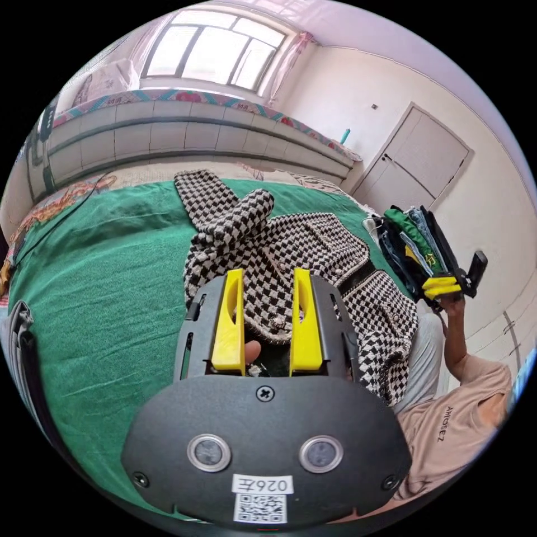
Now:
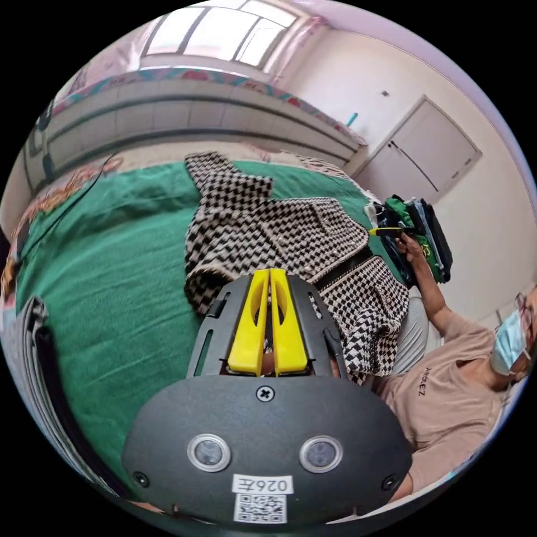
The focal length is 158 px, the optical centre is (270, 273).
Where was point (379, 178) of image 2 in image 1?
[376, 193]
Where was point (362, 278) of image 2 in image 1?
[365, 296]
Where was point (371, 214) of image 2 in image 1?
[371, 228]
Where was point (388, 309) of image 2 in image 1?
[396, 328]
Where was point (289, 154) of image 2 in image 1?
[283, 172]
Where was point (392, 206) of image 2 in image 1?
[392, 217]
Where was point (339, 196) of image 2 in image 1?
[336, 211]
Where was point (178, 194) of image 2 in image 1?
[164, 211]
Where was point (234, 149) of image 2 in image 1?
[227, 169]
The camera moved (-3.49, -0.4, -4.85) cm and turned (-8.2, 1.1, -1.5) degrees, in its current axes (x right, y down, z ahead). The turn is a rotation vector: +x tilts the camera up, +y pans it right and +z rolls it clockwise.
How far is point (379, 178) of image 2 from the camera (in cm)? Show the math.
In image 1: (376, 193)
Lens distortion: too large to triangulate
Depth ≈ 215.6 cm
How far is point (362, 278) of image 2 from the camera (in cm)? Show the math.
In image 1: (365, 296)
Lens distortion: too large to triangulate
Depth ≈ 52.2 cm
